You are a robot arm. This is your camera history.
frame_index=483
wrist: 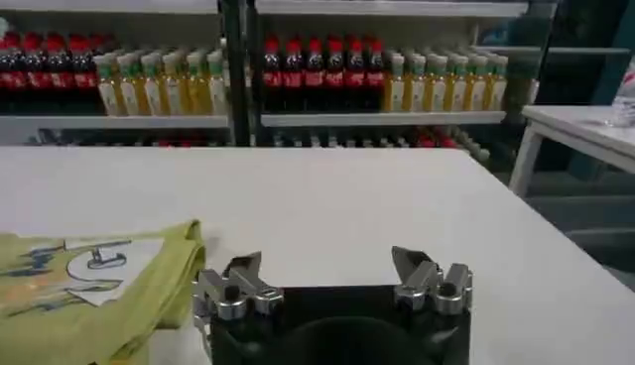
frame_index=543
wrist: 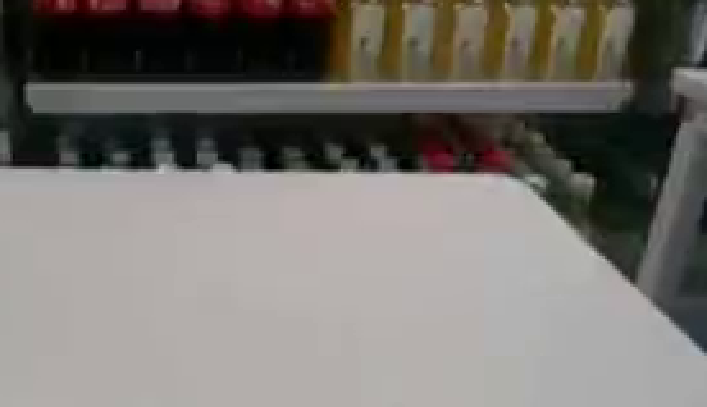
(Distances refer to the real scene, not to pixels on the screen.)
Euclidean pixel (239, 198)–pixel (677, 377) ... 32.9 cm.
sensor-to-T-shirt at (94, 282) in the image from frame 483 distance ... 31.7 cm.
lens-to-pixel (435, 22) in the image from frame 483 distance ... 135.7 cm.
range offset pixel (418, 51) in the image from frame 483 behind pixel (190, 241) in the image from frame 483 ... 88.4 cm.
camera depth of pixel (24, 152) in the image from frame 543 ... 112.7 cm.
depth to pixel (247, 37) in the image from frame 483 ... 97.6 cm.
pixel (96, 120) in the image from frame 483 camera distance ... 109.8 cm.
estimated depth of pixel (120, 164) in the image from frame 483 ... 59.1 cm.
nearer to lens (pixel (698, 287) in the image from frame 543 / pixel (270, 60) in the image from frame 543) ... Pixel (270, 60) in the image from frame 543.
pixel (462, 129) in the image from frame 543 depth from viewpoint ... 147.7 cm.
